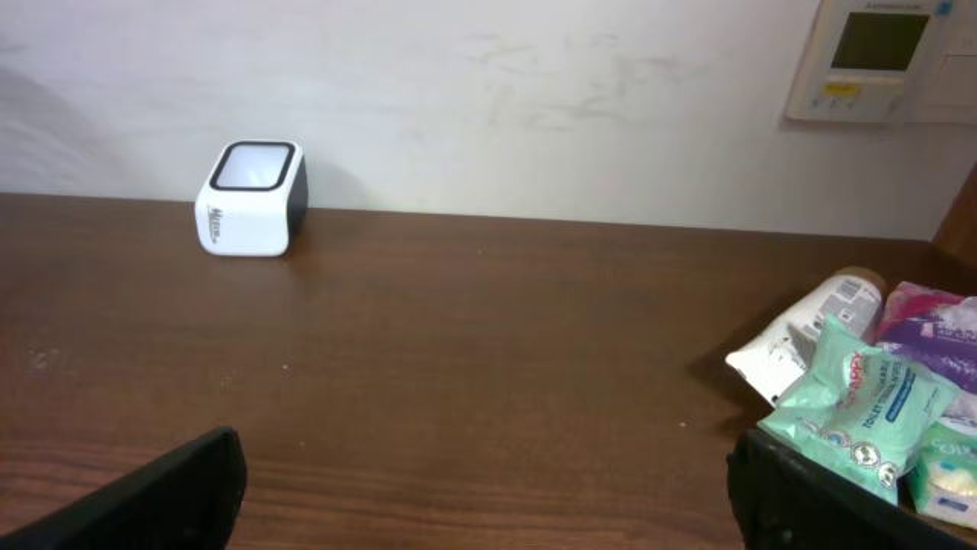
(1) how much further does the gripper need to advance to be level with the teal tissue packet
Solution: approx. 162 mm
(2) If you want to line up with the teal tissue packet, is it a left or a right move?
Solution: right
